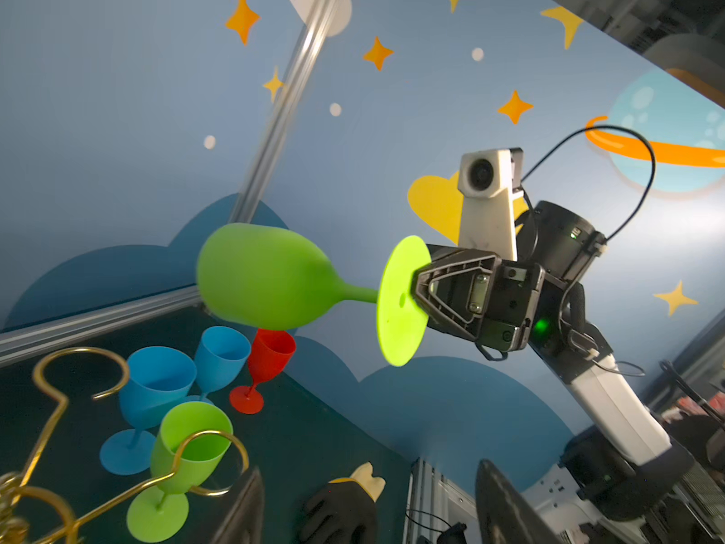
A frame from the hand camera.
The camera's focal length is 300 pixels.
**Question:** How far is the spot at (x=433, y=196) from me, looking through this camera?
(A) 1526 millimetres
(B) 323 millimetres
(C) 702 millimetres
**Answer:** C

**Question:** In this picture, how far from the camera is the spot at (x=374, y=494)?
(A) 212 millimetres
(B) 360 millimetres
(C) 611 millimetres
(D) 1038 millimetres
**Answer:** C

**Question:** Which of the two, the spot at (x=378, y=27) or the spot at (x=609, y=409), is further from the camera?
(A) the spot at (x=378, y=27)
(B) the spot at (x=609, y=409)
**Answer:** A

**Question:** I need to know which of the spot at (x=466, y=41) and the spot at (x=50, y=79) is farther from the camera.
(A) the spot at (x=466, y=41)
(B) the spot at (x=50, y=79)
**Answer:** A

